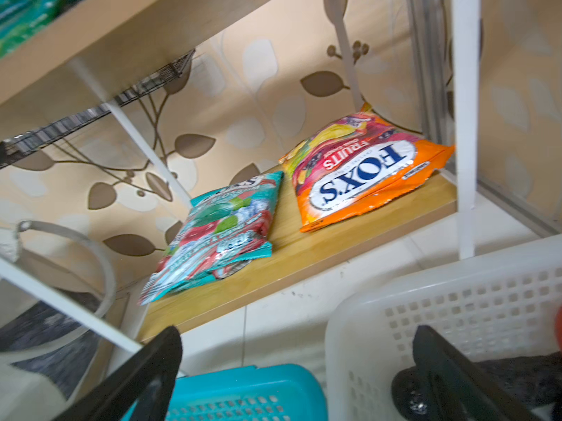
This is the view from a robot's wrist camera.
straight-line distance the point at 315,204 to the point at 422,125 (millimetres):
437
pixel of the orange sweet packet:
365,167
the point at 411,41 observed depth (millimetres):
413
